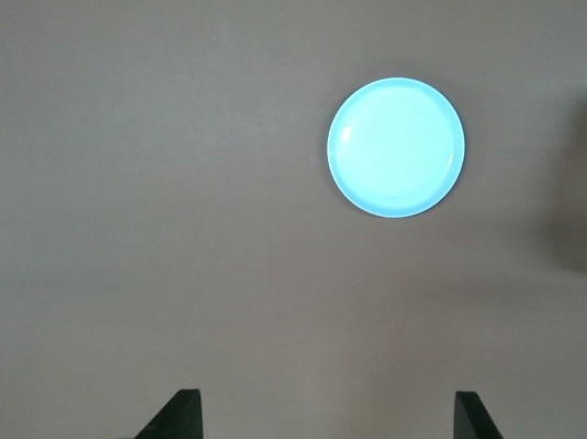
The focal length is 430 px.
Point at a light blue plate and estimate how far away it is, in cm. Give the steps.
Location: (397, 135)
Opposite edges: (346, 196), (444, 99)
Size in the image = sqrt((444 - 346)**2 + (196 - 99)**2) = 138 px
True size ~ 18.5 cm
Distance from the camera = focal length * true size / size in the image = 430 * 18.5 / 138 = 57.6 cm
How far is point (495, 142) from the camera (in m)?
0.59
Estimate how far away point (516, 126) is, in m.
0.59
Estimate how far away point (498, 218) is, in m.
0.61
